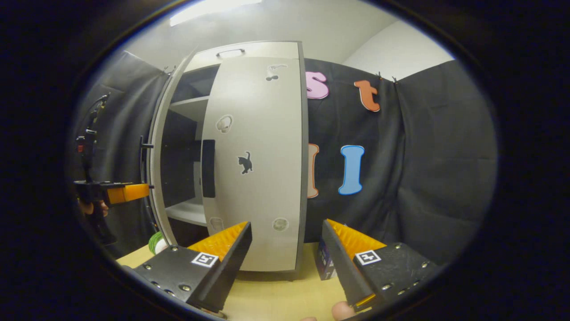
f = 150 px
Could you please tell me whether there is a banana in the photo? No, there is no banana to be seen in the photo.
how far away is the cabinet located at (254, 156) from the spot at pixel (353, 155) around 54.1 centimetres
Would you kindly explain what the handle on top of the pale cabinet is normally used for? A handle like that is normally gripped by hand to pull, open or lift something.
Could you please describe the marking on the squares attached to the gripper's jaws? They carry a blocky black-and-white pattern, like a printed marker code.
How far does the spot located at (324, 263) sit from the spot at pixel (257, 214)? around 38.8 centimetres
Camera distance of the spot located at (324, 263)? around 42.2 centimetres
100 centimetres — is the spot at pixel (314, 65) closer than that to the camera? True or false? true
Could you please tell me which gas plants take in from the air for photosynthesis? Plants take in carbon dioxide for photosynthesis.
